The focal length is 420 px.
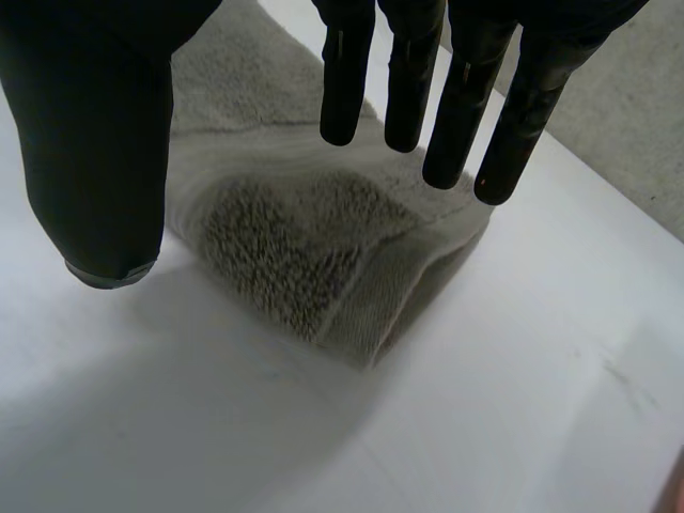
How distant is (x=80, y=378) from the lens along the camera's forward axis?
109mm

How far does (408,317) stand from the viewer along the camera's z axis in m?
0.181

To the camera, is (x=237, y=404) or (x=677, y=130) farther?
(x=677, y=130)

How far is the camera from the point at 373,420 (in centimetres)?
14.1

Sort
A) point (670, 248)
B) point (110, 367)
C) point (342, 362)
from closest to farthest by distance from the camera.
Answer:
1. point (110, 367)
2. point (342, 362)
3. point (670, 248)

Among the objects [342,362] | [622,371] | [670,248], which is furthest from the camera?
[670,248]

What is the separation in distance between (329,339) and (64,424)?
0.082 m

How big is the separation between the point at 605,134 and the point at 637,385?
403 mm

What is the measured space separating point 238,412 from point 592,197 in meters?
0.459

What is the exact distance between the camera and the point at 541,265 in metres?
0.275

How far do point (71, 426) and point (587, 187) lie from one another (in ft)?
1.678

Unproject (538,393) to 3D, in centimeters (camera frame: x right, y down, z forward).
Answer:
(9.0, 6.4, 18.9)

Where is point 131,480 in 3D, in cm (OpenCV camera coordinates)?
(-4.9, 5.4, 10.0)

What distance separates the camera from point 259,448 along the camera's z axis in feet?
0.387

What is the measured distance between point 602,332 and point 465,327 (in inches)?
4.57

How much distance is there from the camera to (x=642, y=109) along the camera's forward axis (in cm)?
49.2

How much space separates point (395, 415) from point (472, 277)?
0.106m

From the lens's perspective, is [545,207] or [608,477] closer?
[608,477]

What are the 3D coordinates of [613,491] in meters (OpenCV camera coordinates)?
(0.111, 0.096, 0.168)

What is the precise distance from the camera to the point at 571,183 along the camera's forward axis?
44.5 cm

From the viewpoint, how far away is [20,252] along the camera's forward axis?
0.123 metres

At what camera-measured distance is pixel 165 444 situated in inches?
4.25

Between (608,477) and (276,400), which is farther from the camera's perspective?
(608,477)
